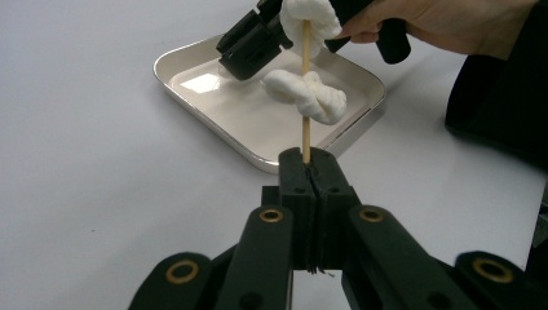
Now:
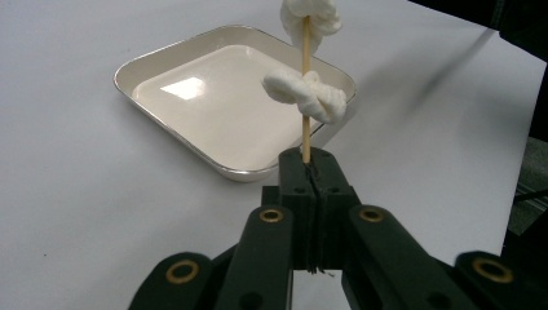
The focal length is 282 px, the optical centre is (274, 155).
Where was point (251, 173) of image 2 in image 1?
hidden
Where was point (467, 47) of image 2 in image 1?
hidden
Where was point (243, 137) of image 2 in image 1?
[275, 130]
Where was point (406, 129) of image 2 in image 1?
[432, 132]
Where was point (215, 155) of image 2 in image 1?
[248, 146]
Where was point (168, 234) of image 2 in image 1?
[205, 217]
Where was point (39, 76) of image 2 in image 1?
[82, 63]
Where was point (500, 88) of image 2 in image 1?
hidden
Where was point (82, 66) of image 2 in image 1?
[120, 55]
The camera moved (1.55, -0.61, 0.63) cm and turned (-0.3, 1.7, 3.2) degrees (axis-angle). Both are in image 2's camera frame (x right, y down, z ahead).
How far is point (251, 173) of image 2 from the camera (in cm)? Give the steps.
Same point in image 1: hidden, so can't triangulate
Depth by eye ≈ 16.1 cm
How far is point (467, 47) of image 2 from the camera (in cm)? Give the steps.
Same point in image 1: hidden, so can't triangulate
Depth by eye ≈ 36.3 cm
